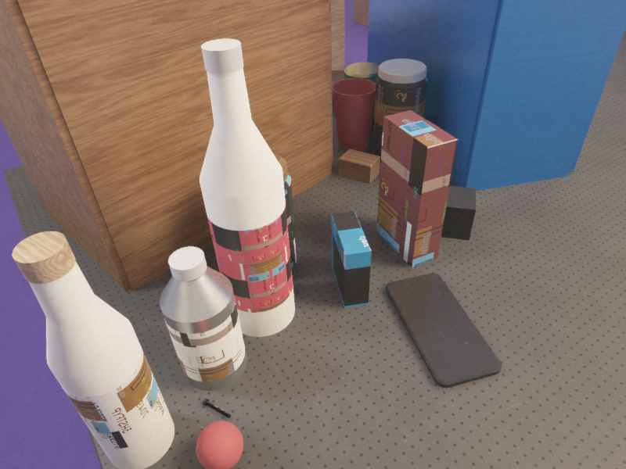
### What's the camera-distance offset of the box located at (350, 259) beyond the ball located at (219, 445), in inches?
Roughly 4.5 inches farther from the camera.

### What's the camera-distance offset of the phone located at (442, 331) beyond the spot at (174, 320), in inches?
Roughly 3.9 inches farther from the camera.

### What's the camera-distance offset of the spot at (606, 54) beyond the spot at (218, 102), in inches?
Roughly 9.9 inches farther from the camera.

